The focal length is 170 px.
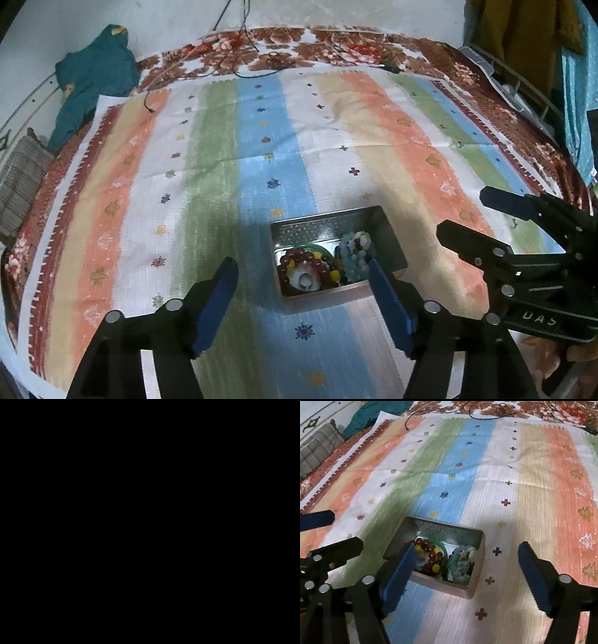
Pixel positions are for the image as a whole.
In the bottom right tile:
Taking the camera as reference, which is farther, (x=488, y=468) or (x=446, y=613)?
(x=488, y=468)

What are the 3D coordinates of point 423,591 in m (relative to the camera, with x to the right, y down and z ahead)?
(-0.045, 0.115, 0.266)

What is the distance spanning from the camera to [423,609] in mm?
246

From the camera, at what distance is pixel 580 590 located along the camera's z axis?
63mm

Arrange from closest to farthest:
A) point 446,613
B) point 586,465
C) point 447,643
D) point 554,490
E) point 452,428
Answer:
1. point 447,643
2. point 446,613
3. point 554,490
4. point 586,465
5. point 452,428

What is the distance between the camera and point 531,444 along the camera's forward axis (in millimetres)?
451

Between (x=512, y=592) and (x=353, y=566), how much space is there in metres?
0.309

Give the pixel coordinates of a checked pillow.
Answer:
[315, 450]

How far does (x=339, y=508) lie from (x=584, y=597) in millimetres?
543

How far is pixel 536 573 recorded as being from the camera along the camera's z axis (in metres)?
0.085

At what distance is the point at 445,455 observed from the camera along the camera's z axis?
0.484 meters

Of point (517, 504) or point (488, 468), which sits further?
point (488, 468)

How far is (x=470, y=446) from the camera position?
0.491 m

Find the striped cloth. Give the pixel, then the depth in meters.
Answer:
(553, 488), 0.336 meters

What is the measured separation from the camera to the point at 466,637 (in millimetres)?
208

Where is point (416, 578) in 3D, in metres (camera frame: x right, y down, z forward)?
(-0.050, 0.084, 0.243)

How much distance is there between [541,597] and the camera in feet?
0.244

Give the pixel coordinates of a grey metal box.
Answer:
[478,569]

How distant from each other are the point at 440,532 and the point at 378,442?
57.6 cm

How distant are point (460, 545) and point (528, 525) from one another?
13.7 centimetres
